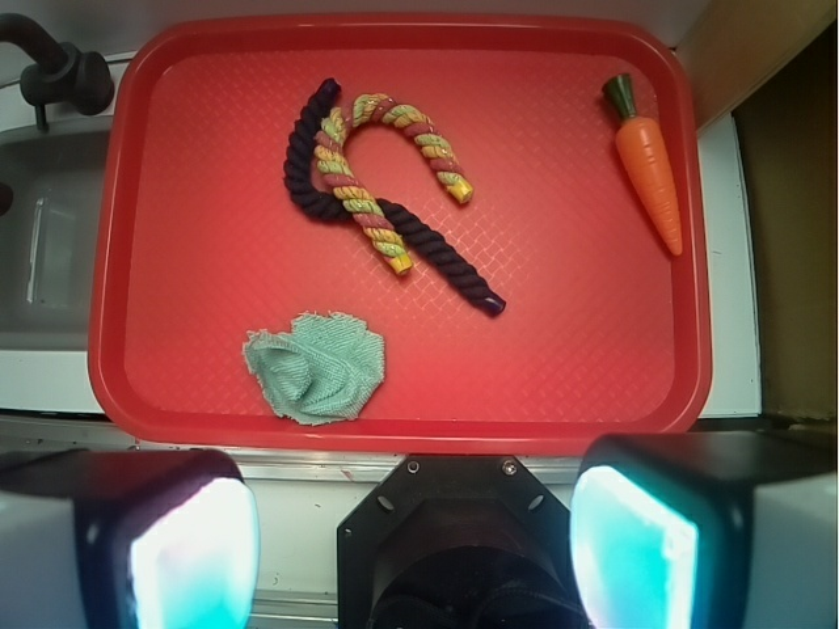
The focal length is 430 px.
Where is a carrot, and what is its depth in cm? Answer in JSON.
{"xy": [650, 163], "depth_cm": 26.9}
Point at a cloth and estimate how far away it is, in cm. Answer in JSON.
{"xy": [315, 366], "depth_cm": 26.9}
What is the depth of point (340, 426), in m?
0.27
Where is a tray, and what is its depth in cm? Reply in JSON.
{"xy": [590, 355], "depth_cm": 27.7}
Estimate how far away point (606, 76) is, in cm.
29.1
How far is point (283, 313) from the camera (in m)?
0.28
